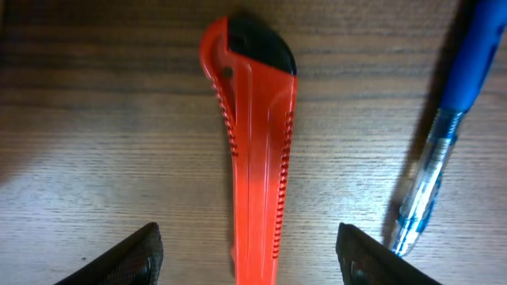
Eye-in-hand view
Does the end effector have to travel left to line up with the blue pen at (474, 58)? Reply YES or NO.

NO.

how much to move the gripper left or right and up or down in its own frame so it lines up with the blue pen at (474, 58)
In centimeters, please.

Right 9 centimeters; up 6 centimeters.

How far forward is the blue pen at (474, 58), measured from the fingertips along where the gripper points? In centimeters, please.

3 centimeters.

